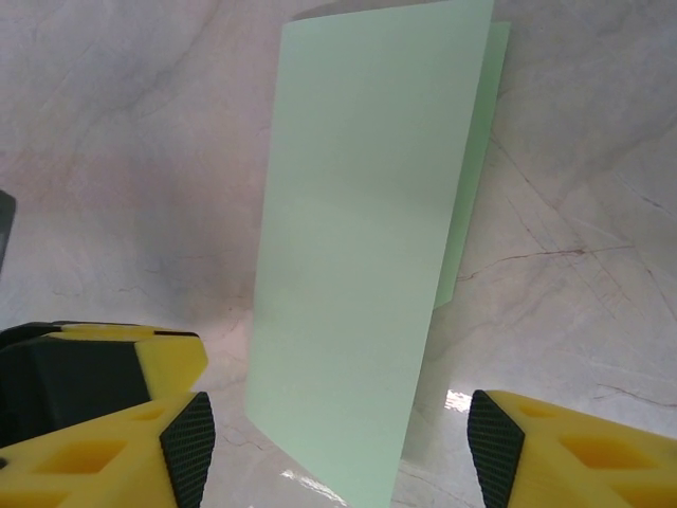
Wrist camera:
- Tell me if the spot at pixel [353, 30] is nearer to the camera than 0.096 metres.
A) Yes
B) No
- B
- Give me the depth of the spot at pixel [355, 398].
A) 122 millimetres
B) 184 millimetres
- B
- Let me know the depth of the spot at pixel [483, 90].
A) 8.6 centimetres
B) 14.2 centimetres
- B
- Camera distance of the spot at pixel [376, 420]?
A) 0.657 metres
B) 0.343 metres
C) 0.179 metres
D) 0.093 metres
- C
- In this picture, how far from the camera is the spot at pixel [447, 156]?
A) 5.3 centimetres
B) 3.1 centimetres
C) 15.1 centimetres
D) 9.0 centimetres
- C
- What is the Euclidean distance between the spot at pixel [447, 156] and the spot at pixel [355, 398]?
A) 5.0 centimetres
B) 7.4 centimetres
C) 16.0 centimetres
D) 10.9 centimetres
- D
